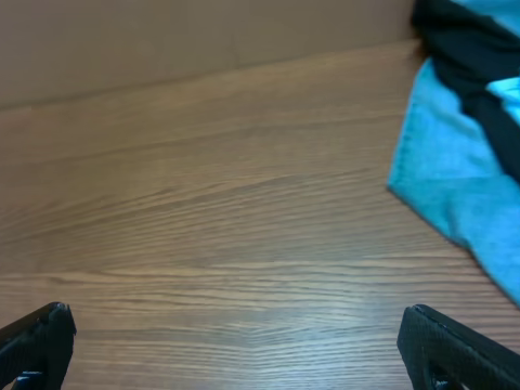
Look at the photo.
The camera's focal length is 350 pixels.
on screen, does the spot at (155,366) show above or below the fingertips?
below
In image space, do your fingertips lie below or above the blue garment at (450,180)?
below
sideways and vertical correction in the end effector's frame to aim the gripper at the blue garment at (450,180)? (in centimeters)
right by 23.9 cm / down by 7.9 cm
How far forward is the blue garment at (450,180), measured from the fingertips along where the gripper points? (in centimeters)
29.5 cm
